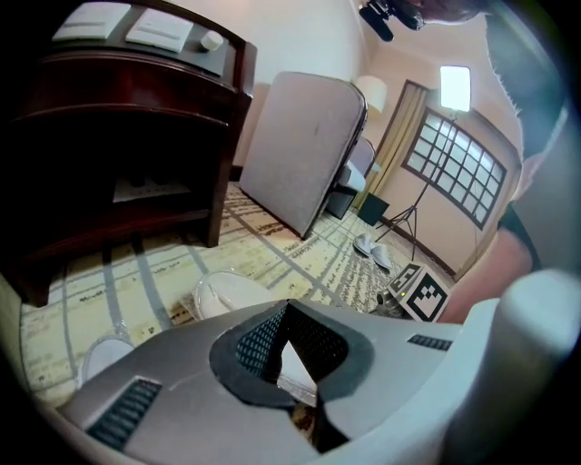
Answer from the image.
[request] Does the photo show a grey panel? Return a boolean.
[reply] True
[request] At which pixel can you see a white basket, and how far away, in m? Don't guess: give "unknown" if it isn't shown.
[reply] unknown
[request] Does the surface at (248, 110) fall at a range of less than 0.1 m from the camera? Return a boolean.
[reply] False
